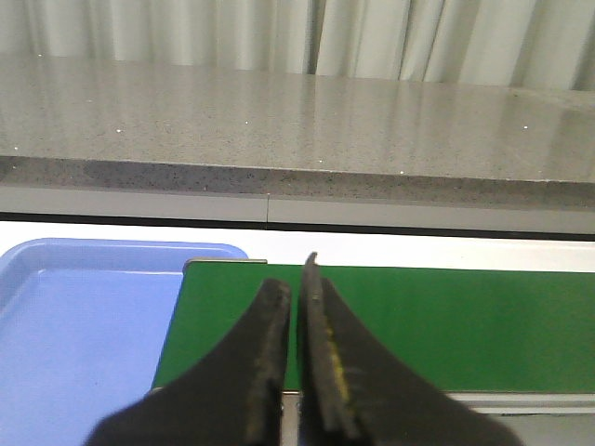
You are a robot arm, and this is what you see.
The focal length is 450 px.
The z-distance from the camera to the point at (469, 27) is 1.15 meters.
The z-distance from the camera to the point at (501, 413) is 0.33 meters.
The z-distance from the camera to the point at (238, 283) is 0.41 meters.
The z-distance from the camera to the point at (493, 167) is 0.65 meters.
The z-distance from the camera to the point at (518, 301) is 0.42 meters.
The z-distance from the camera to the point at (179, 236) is 0.61 meters.
